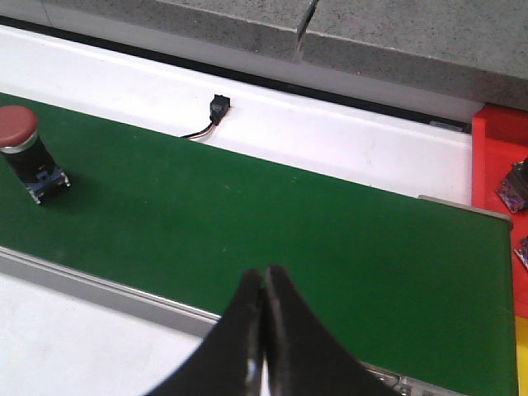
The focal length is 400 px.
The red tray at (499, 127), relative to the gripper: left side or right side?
right
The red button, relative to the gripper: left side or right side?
left
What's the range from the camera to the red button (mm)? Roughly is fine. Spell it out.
two hundred seventy-two millimetres
